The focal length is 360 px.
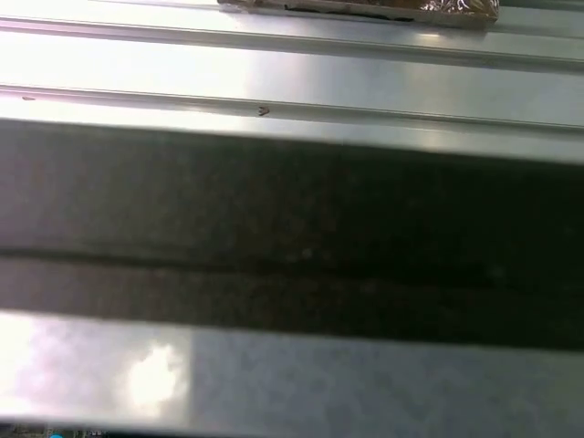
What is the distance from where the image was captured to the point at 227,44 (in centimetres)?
20.7

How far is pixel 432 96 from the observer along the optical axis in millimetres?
205

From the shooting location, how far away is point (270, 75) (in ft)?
0.674

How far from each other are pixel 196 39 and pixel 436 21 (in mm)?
138

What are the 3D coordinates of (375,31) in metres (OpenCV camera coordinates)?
(0.050, -0.111, 0.208)

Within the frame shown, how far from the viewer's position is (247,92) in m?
0.204

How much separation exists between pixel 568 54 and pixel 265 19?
17.7cm

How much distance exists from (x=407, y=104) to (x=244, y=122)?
93 millimetres

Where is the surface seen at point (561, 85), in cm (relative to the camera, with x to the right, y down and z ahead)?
(15.7, -7.9, 20.6)

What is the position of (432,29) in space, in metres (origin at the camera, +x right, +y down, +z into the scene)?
(0.083, -0.112, 0.208)

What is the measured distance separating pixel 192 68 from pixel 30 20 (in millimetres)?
97

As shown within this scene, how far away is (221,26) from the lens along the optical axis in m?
0.207

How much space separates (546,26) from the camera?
8.27 inches

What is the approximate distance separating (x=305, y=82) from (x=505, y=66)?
117 mm

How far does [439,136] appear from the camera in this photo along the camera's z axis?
0.205 m

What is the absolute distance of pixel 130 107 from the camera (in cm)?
20.5

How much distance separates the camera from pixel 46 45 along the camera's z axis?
0.667 ft

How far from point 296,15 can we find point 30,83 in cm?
15.5
